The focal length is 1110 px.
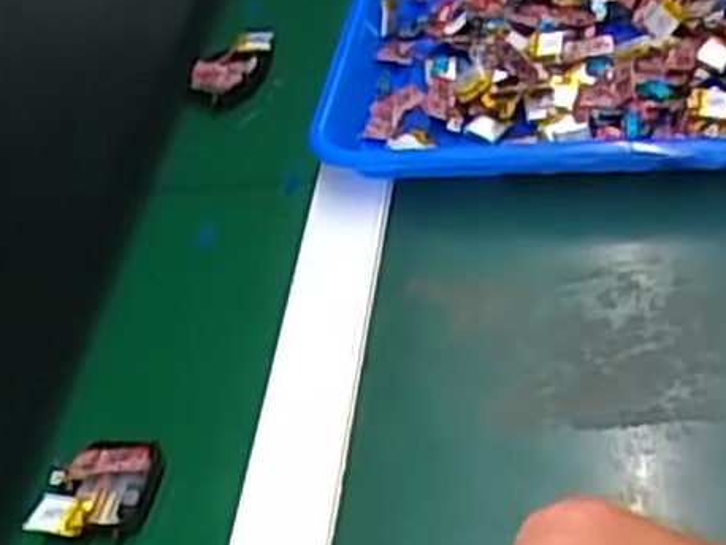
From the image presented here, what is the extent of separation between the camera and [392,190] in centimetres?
58.8

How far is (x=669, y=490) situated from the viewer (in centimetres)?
42.1

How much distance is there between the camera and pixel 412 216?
0.58 metres

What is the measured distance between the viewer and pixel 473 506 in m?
0.44

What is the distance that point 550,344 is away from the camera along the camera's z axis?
48.9cm

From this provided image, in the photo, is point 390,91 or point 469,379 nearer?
point 469,379

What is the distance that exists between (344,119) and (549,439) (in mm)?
238

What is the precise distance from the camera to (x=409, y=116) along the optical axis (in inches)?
24.24

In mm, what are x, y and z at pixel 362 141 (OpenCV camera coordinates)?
(1, -67, 600)

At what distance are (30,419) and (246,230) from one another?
1240 millimetres

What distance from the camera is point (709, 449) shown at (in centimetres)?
43.1

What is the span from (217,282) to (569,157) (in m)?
0.18

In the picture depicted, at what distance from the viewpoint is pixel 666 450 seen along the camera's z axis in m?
0.43

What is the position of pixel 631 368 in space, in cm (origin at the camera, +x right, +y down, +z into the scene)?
(11.6, 4.1, 46.8)

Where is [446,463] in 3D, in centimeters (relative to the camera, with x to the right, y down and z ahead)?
(3.4, 7.8, 44.9)

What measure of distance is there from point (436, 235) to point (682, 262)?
12.8 cm

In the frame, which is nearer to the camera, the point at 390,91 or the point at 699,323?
the point at 699,323

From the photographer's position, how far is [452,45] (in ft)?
2.13

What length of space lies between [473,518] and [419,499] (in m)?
0.02
